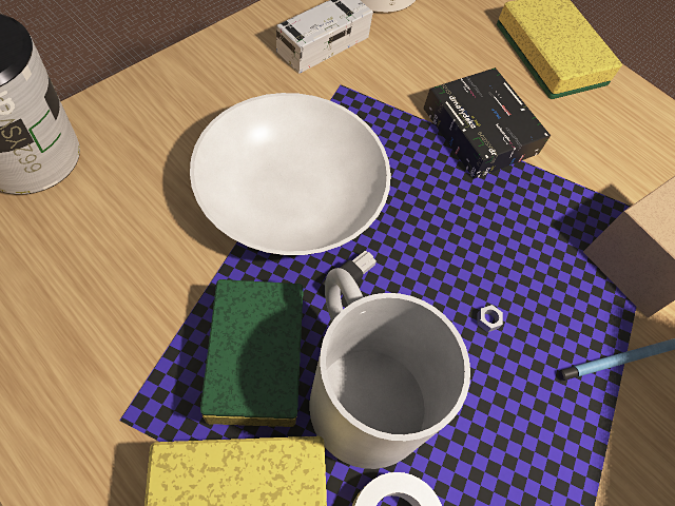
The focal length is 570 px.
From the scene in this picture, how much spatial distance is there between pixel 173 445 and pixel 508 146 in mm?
335

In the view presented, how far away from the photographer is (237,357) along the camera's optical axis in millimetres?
353

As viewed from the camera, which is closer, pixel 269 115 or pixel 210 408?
pixel 210 408

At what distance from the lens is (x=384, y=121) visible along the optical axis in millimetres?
497

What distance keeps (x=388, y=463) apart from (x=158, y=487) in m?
0.133

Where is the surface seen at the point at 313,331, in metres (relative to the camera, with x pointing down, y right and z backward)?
(0.055, -0.017, -0.398)

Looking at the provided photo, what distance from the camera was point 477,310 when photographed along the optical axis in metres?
0.419

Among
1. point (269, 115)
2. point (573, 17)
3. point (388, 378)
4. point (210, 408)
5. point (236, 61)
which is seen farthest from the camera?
point (573, 17)

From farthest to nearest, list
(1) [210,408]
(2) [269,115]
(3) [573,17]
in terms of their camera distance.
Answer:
(3) [573,17] → (2) [269,115] → (1) [210,408]

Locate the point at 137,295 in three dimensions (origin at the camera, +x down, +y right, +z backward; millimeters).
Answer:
(30, -140, -398)

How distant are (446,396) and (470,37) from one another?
386mm

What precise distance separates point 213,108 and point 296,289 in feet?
0.653

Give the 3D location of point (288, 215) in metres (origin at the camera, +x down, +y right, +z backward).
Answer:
(-0.029, -0.038, -0.437)

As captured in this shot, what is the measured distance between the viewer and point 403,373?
0.386 meters

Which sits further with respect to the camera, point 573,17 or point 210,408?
point 573,17

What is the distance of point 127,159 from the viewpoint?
17.78 inches

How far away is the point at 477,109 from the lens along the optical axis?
47.9 cm

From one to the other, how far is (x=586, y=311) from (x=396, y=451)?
20.8cm

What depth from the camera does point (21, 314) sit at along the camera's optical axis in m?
0.383

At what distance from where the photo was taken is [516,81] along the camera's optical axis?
0.538 meters

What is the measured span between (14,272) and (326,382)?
0.252 m

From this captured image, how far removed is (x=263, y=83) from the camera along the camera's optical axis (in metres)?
0.505
